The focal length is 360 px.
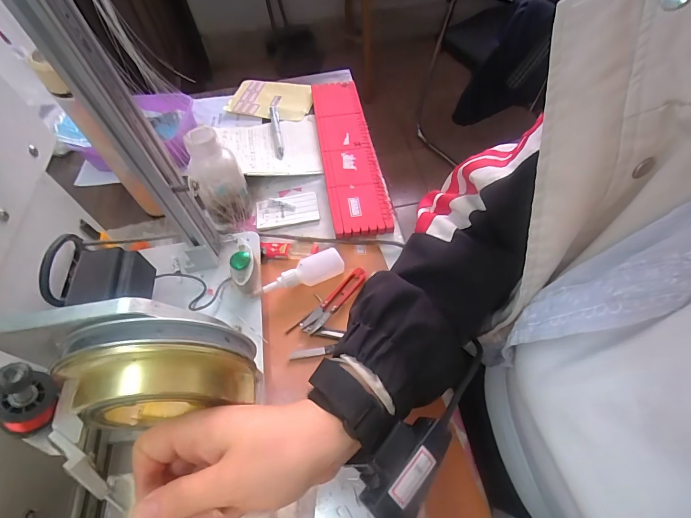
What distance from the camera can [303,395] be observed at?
379 mm

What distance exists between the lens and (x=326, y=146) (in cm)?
56.9

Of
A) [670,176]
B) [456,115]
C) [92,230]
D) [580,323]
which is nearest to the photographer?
[670,176]

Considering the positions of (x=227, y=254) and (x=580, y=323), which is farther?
(x=227, y=254)

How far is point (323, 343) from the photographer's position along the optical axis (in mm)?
407

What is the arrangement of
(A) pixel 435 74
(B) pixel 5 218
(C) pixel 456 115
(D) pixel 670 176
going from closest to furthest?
(D) pixel 670 176, (B) pixel 5 218, (C) pixel 456 115, (A) pixel 435 74

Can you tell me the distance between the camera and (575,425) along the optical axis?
218mm

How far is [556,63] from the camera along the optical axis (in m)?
0.19

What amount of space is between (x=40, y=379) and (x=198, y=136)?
1.013 feet

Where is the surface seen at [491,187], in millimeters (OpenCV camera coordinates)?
(107, -52, 265)

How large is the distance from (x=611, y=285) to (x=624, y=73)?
104 mm

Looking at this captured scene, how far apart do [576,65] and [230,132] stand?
53.0 cm

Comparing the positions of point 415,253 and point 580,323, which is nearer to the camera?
point 580,323

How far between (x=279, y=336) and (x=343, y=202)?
0.20 metres

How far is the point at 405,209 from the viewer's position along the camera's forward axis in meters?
1.42

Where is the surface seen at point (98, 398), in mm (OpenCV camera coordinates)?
(-136, 77, 198)

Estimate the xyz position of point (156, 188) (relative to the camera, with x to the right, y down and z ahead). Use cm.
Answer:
(-18.1, -6.8, 34.5)

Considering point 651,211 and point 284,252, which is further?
point 284,252

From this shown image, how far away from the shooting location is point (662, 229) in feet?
0.57

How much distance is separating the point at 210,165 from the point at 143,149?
0.436 feet

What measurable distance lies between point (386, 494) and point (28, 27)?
35.4 centimetres

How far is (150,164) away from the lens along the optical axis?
32.2 cm

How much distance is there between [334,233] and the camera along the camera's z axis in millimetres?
486
